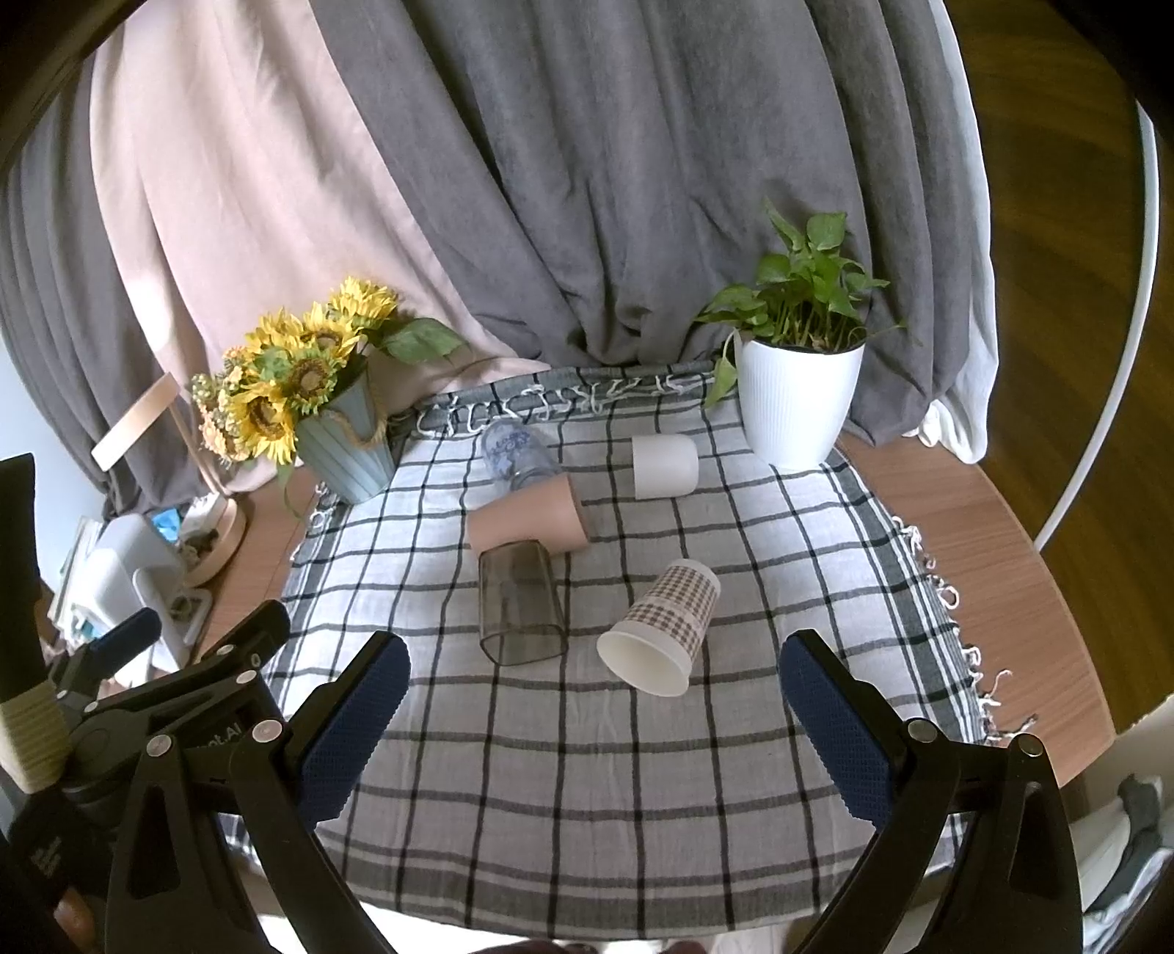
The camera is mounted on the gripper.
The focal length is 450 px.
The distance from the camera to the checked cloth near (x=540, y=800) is 27cm.
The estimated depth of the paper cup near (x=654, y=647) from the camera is 28cm.
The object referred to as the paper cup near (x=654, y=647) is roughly 10cm long.
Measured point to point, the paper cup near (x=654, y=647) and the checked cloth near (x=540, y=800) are 14cm apart.
